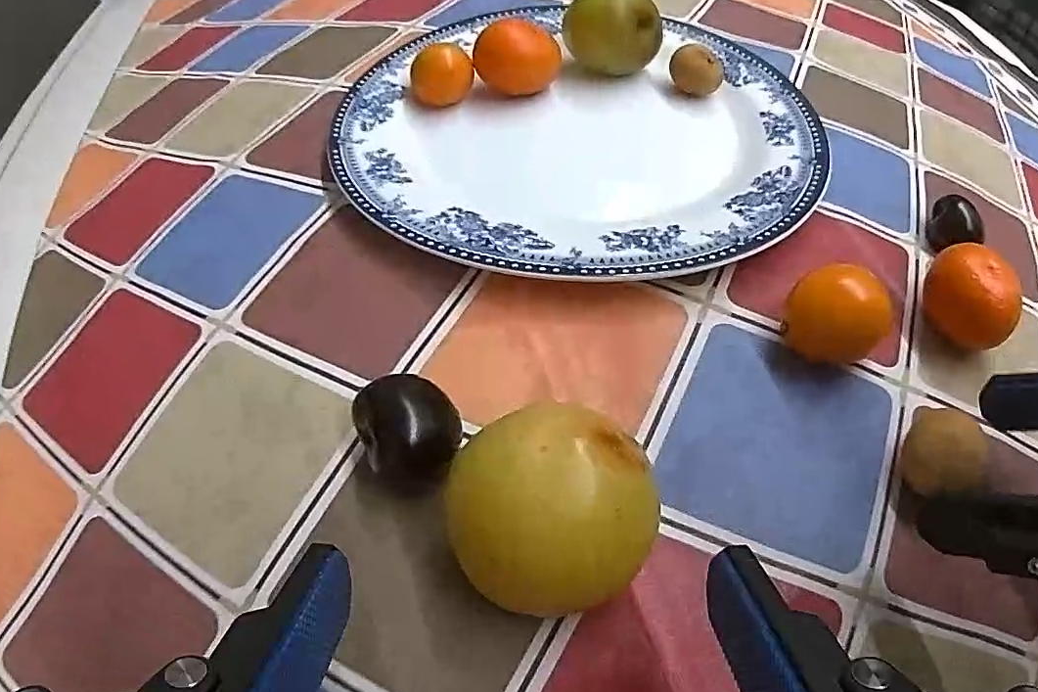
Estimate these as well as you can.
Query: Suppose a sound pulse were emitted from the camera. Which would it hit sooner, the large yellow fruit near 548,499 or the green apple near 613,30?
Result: the large yellow fruit
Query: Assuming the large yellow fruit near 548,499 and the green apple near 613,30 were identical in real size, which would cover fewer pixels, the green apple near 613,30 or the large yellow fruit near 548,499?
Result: the green apple
